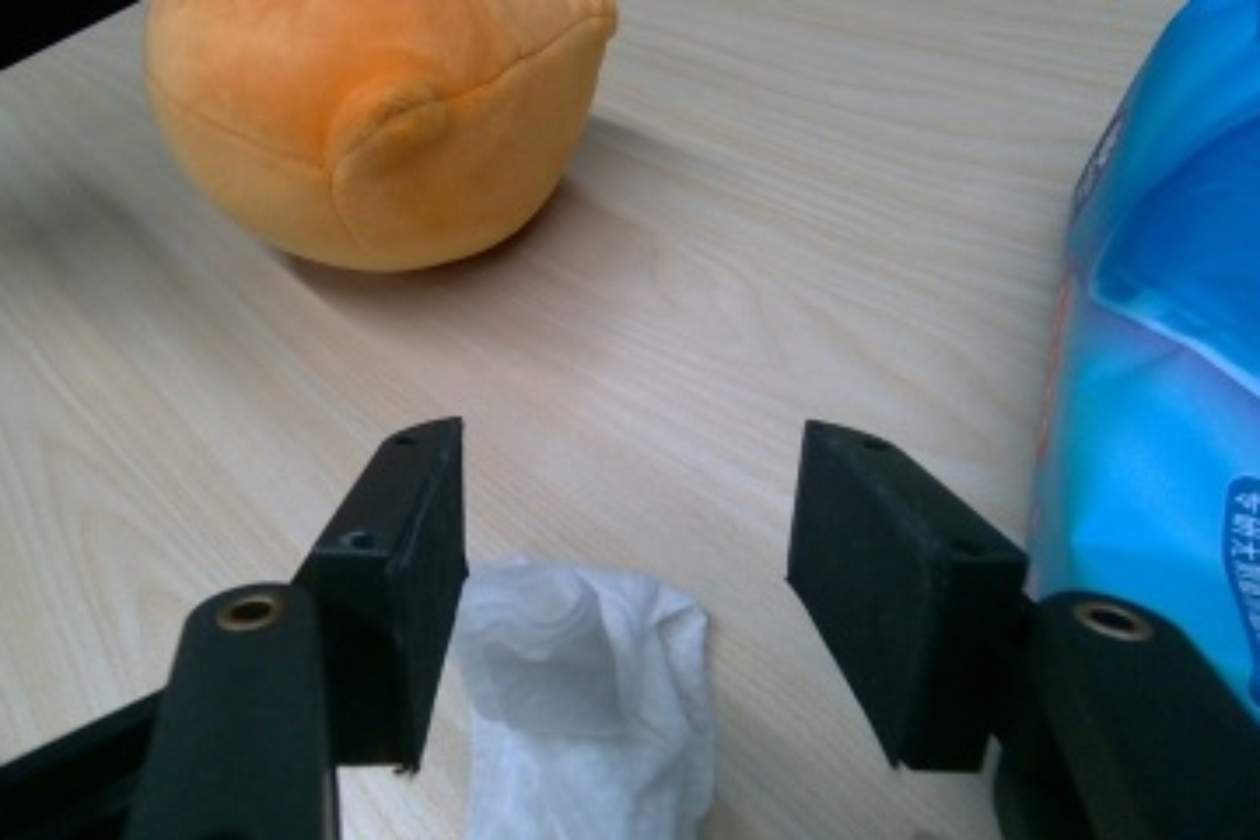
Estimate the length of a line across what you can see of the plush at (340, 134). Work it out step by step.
Physical size ≈ 12.2 cm
Endpoints: (162, 134), (579, 134)
Size in the image = 579 − 162 = 417 px
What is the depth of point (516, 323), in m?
0.24
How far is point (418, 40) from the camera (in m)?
0.19
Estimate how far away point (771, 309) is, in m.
0.23
